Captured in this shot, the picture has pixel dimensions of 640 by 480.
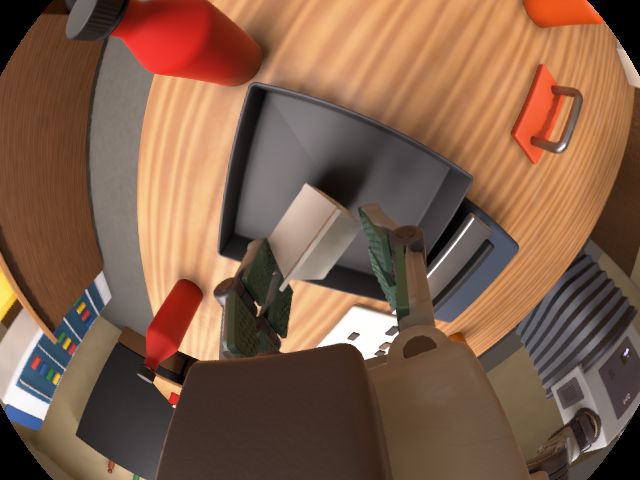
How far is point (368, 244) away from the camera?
0.266 metres

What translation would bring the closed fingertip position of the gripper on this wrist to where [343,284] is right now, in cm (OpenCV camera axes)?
(2.6, 3.7, 12.1)

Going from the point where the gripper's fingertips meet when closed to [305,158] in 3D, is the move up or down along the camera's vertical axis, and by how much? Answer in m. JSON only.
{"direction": "up", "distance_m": 0.100}

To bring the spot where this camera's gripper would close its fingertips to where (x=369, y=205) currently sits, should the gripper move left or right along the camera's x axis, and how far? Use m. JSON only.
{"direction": "right", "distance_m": 0.028}

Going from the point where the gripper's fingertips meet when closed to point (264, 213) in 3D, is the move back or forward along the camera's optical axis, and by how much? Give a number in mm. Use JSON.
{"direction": "forward", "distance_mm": 111}

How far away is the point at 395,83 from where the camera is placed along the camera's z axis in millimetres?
168

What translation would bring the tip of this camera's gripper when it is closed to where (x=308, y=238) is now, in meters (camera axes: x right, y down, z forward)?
(-0.008, -0.017, -0.021)

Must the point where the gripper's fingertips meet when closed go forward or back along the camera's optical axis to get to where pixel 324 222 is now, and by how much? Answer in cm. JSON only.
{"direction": "back", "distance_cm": 2.6}

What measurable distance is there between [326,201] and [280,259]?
0.143ft

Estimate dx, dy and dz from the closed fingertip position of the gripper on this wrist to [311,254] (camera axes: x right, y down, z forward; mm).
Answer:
(-7, -9, -18)

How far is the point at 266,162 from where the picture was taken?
0.214 meters

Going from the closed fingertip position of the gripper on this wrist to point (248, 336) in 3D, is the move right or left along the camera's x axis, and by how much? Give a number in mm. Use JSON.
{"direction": "left", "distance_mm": 32}

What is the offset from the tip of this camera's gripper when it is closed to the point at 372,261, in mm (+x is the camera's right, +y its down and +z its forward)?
(34, -2, 12)

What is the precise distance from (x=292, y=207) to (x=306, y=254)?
0.168ft

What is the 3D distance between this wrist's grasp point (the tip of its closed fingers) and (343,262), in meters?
0.150

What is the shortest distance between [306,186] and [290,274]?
2.46 inches

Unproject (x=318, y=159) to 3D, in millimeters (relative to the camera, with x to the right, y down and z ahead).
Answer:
(-2, -83, 212)

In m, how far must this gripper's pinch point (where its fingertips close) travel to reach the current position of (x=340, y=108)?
0.119

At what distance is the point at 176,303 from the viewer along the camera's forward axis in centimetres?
26.9

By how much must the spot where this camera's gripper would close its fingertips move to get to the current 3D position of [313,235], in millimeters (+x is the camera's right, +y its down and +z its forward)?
(-6, -19, -24)
